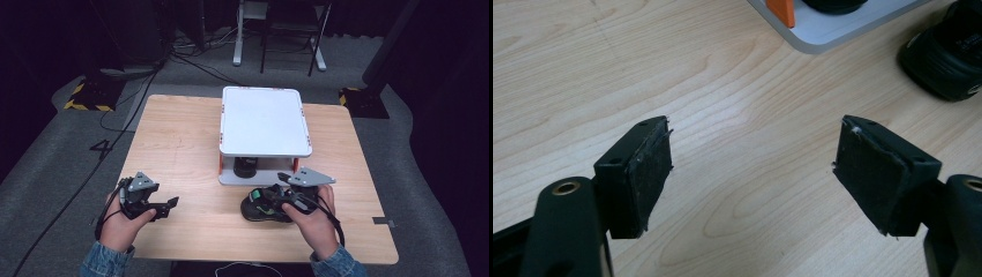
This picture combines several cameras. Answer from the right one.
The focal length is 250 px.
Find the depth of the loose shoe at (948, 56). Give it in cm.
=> 20.9
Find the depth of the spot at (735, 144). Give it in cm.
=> 18.7
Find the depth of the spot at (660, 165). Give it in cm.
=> 9.8
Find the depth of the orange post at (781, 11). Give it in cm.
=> 23.1
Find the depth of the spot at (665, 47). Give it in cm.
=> 22.4
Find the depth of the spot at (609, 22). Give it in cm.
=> 23.2
